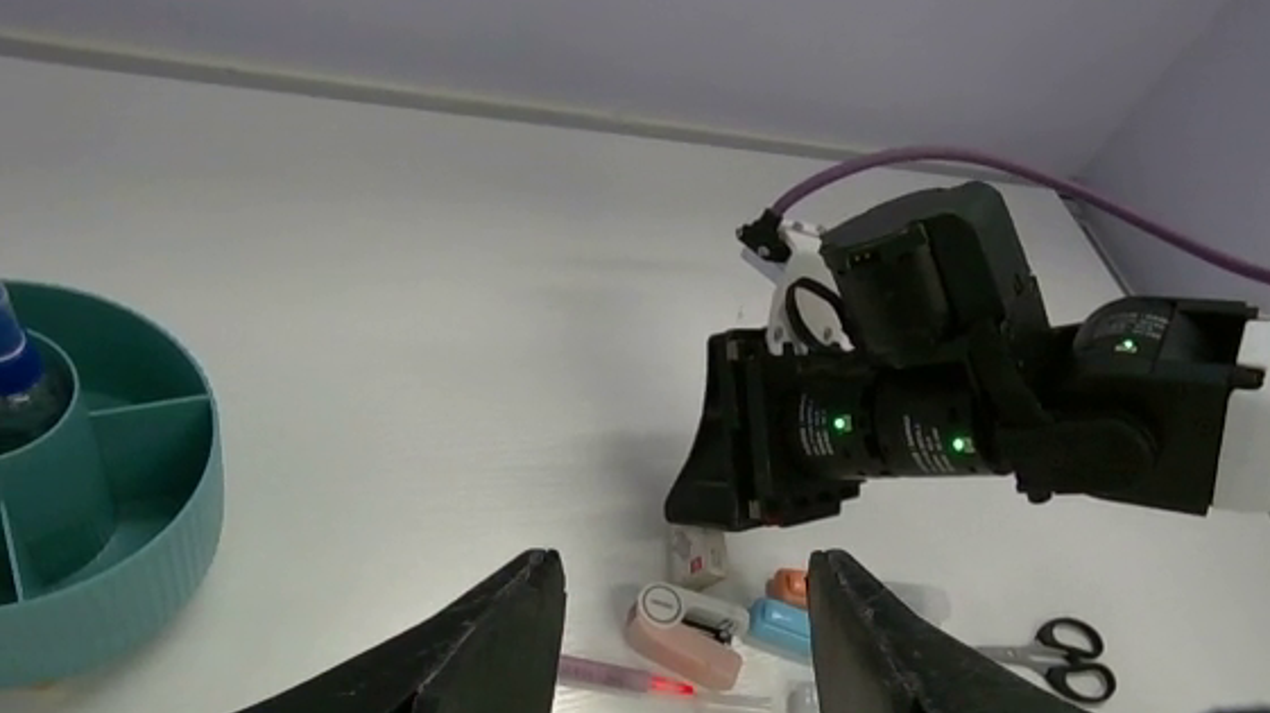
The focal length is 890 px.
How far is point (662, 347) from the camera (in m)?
0.594
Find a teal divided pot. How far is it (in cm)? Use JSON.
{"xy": [105, 512], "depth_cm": 36.3}
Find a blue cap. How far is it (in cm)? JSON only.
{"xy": [14, 363], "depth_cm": 29.7}
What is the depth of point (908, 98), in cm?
82.6
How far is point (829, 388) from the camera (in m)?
0.406
